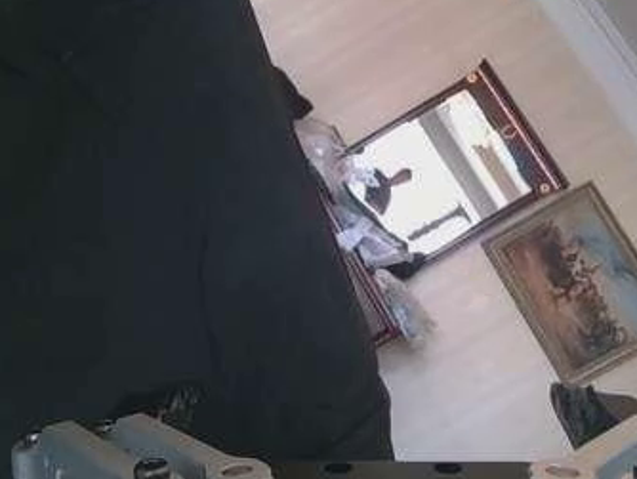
pixel (412,386) observed depth:
3.64 m.
dist pixel (594,258) to pixel (346,153):
1.29 m.
pixel (504,319) distance from viewpoint:
3.60 m.
estimated depth of pixel (431,130):
3.71 m.
spatial distance pixel (349,31) to pixel (504,319):
1.69 m.
line length pixel (412,386) to pixel (594,365):
0.86 m.
depth of pixel (349,31):
3.91 m.
